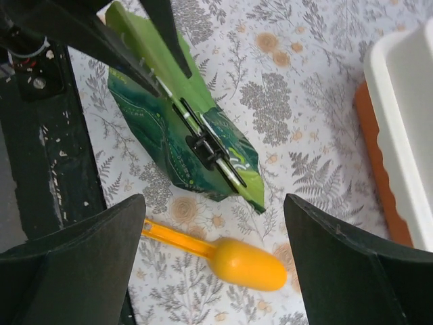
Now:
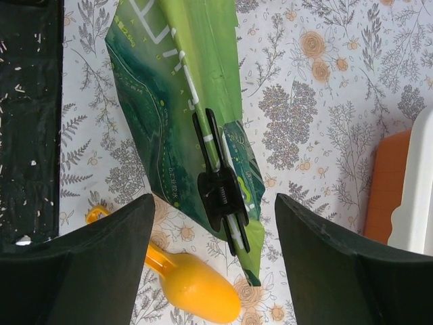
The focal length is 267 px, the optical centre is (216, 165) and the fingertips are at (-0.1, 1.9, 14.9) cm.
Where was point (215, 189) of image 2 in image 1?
[201, 144]
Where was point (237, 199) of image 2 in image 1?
[217, 146]
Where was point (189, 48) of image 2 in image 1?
[155, 65]
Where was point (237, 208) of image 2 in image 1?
[219, 153]
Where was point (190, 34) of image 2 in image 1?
[153, 56]
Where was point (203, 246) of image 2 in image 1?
[236, 228]
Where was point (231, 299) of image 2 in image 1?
[274, 266]
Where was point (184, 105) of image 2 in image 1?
[169, 106]
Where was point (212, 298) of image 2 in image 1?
[255, 266]
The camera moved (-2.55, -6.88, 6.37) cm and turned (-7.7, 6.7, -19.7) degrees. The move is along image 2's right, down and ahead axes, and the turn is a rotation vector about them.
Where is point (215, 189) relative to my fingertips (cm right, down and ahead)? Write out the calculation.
Match in image 1: (201, 144)
Lens distortion: small
Without the rotation = (201, 144) rotated by (7.7, -6.7, 19.7) degrees = (184, 98)
Disparity in y = 98 - 189 = -91 px
Pixels from centre = 98 - 165 = -67 px
Depth = (focal length * move down - pixels from centre * move ahead) / disparity = (267 * (-6.88) - (-67) * 6.37) / (-91) = (-1836.96 - (-426.79)) / (-91) = -1410.17 / (-91) = 15.5 cm
Right of the camera = (x - centre x) * depth / focal length = (215 - 216) * 15.5 / 267 = -0.1 cm
Down from the camera = (y - centre y) * depth / focal length = (189 - 165) * 15.5 / 267 = 1.4 cm
From the fingertips = (right, down, depth) - fingertips = (-0.1, 1.4, 15.5) - (-0.1, 1.9, 14.9) = (0.0, -0.5, 0.6) cm
Would the fingertips close on that exact spot? maybe
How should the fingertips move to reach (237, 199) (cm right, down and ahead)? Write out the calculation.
Match in image 1: (217, 146)
Lens distortion: small
Without the rotation = (217, 146) rotated by (7.7, -6.7, 19.7) degrees = (199, 106)
Disparity in y = 106 - 199 = -93 px
Pixels from centre = 106 - 165 = -59 px
Depth = (focal length * move down - pixels from centre * move ahead) / disparity = (267 * (-6.88) - (-59) * 6.37) / (-93) = (-1836.96 - (-375.83)) / (-93) = -1461.13 / (-93) = 15.7 cm
Right of the camera = (x - centre x) * depth / focal length = (237 - 216) * 15.7 / 267 = 1.2 cm
Down from the camera = (y - centre y) * depth / focal length = (199 - 165) * 15.7 / 267 = 2.0 cm
From the fingertips = (right, down, depth) - fingertips = (1.2, 2.0, 15.7) - (-0.1, 1.9, 14.9) = (1.3, 0.1, 0.8) cm
Would the fingertips close on that exact spot? yes
